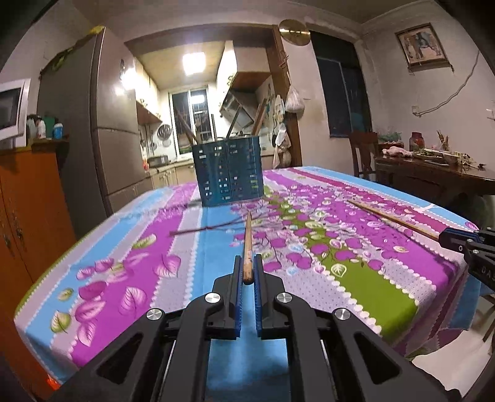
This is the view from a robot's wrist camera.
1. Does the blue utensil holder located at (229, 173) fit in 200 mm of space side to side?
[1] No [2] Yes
2
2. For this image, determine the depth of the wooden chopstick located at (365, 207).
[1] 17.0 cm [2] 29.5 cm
2
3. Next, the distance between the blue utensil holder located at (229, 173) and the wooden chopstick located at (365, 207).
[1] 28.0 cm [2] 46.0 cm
1
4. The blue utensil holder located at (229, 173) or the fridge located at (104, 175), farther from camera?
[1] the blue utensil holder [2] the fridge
2
